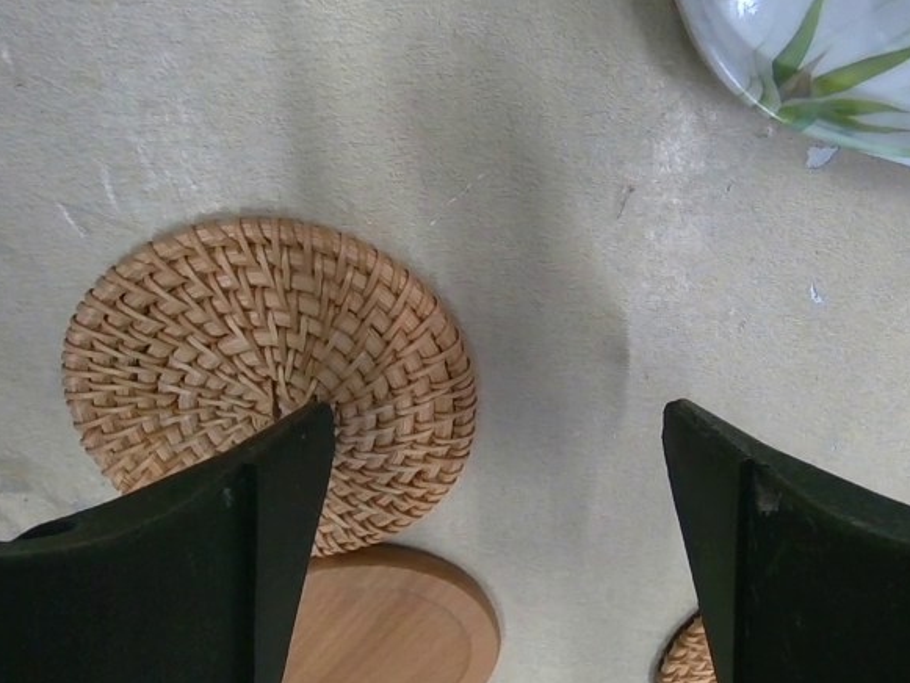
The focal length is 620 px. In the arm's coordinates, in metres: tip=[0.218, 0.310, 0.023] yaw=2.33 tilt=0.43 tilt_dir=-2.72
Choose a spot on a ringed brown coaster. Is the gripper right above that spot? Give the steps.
Ringed brown coaster: at (235, 321)
Where the gripper would land: (490, 384)
Error right in the image ≈ -0.059 m
Error up in the image ≈ 0.024 m
Image right, in the arm's axes = (cos(yaw), sin(yaw)) = (cos(2.33), sin(2.33)) = (-0.688, 0.725)
Image up, in the arm's axes = (-sin(yaw), cos(yaw)) = (-0.725, -0.688)
Move = error right × image right + error up × image up = -0.059 × (-0.688, 0.725) + 0.024 × (-0.725, -0.688) = (0.023, -0.059) m
Goal = tip + move = (0.218, 0.310) + (0.023, -0.059) = (0.241, 0.251) m
Distance to move = √(0.023² + (-0.059)²) = 0.063 m
Lined up (within 0.02 m)? 0.063 ≥ 0.02, so no
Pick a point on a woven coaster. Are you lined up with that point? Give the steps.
Woven coaster: at (685, 682)
Where the gripper would land: (490, 384)
Error right in the image ≈ 0.071 m
Error up in the image ≈ -0.135 m
Image right, in the arm's axes = (cos(yaw), sin(yaw)) = (cos(2.33), sin(2.33)) = (-0.688, 0.725)
Image up, in the arm's axes = (-sin(yaw), cos(yaw)) = (-0.725, -0.688)
Move = error right × image right + error up × image up = 0.071 × (-0.688, 0.725) + (-0.135) × (-0.725, -0.688) = (0.049, 0.144) m
Goal = tip + move = (0.218, 0.310) + (0.049, 0.144) = (0.267, 0.454) m
Distance to move = √(0.049² + 0.144²) = 0.152 m
Lined up (within 0.02 m)? 0.152 ≥ 0.02, so no
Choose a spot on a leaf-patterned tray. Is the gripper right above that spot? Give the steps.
Leaf-patterned tray: at (870, 57)
Where the gripper would land: (490, 384)
Error right in the image ≈ 0.081 m
Error up in the image ≈ 0.078 m
Image right, in the arm's axes = (cos(yaw), sin(yaw)) = (cos(2.33), sin(2.33)) = (-0.688, 0.725)
Image up, in the arm's axes = (-sin(yaw), cos(yaw)) = (-0.725, -0.688)
Move = error right × image right + error up × image up = 0.081 × (-0.688, 0.725) + 0.078 × (-0.725, -0.688) = (-0.112, 0.005) m
Goal = tip + move = (0.218, 0.310) + (-0.112, 0.005) = (0.106, 0.315) m
Distance to move = √((-0.112)² + 0.005²) = 0.112 m
Lined up (within 0.02 m)? 0.112 ≥ 0.02, so no
